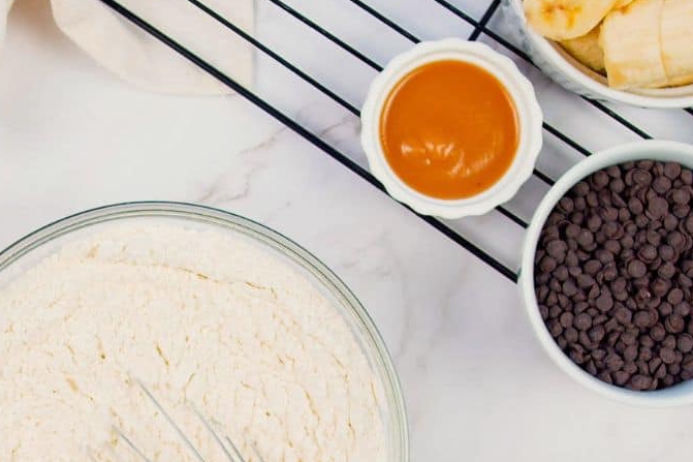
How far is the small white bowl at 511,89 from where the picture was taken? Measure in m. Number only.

0.622

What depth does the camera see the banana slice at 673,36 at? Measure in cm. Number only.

60.3

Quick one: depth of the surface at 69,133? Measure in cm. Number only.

66.2

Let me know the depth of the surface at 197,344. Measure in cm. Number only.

60.8

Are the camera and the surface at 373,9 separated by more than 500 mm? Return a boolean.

True

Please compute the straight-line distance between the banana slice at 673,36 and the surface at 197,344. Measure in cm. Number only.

23.2

